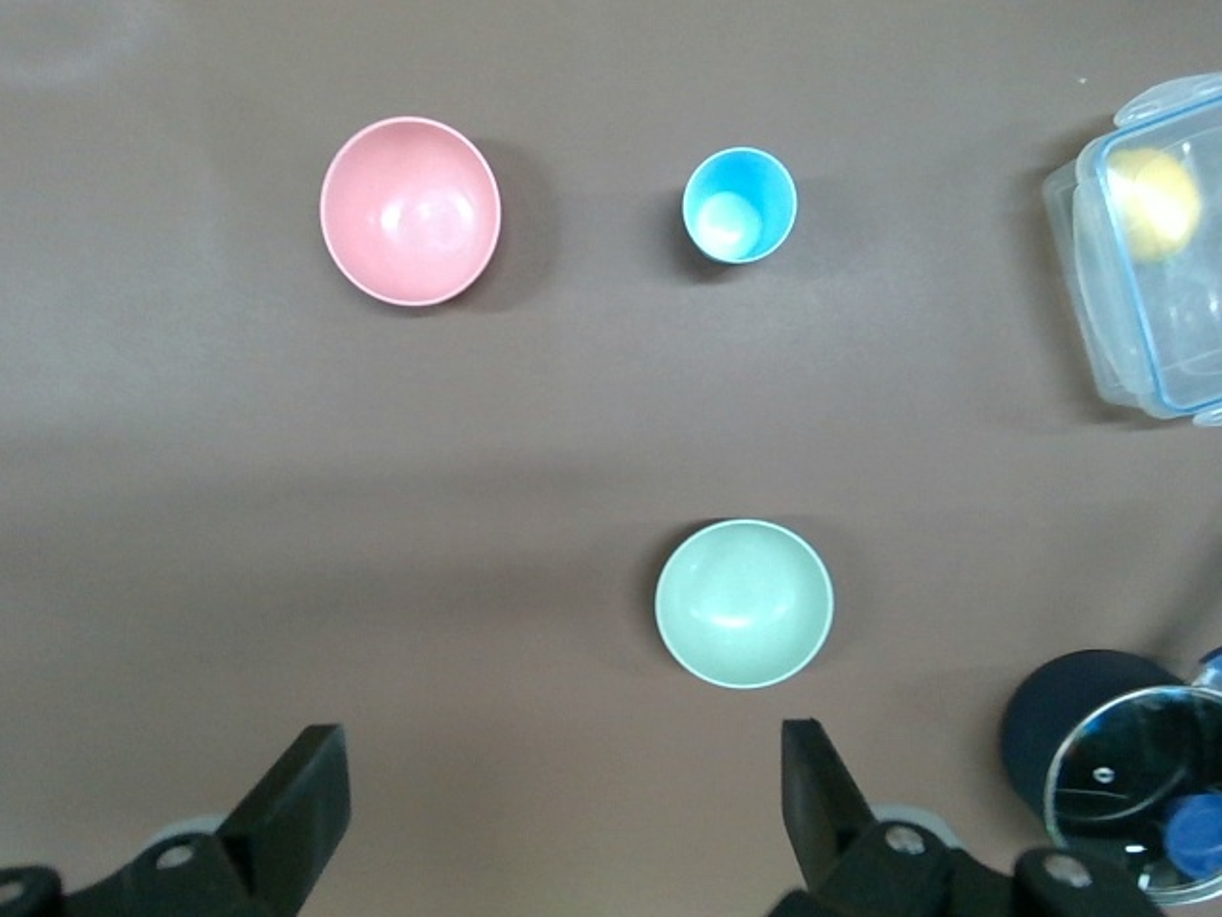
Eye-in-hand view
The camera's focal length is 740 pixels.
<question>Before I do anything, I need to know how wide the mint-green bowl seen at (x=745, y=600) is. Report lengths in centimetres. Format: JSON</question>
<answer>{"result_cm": 14.0}</answer>
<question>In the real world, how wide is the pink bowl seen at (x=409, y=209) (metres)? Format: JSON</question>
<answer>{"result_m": 0.132}</answer>
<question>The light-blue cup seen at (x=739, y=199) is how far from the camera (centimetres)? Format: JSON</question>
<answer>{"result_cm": 57.2}</answer>
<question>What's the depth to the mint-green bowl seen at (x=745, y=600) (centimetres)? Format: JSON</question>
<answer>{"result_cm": 61.2}</answer>
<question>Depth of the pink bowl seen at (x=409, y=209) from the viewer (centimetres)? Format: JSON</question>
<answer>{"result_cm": 57.7}</answer>
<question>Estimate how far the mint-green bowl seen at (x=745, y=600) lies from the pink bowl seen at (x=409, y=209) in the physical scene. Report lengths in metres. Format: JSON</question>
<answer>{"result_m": 0.414}</answer>
